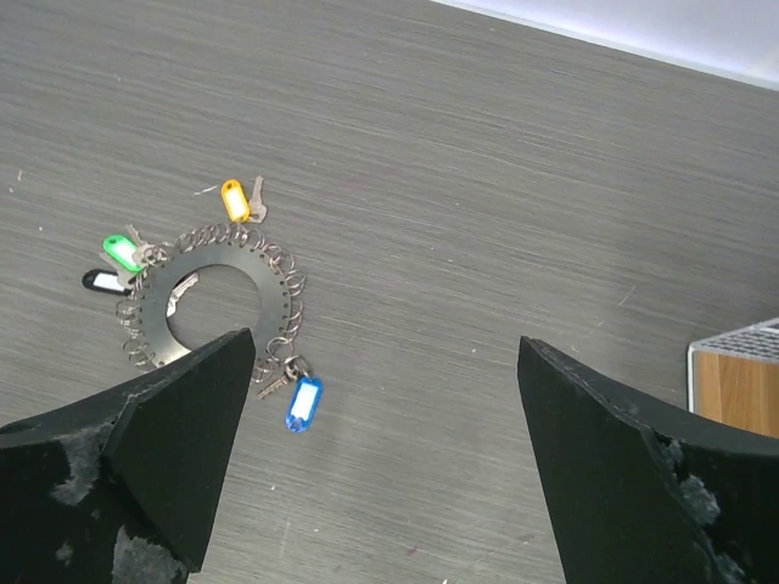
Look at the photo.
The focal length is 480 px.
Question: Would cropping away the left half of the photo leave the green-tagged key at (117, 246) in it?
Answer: no

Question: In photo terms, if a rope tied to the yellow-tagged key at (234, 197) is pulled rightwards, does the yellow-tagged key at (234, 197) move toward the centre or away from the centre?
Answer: toward the centre

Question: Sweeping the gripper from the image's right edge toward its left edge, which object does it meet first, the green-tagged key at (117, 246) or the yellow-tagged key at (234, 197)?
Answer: the yellow-tagged key

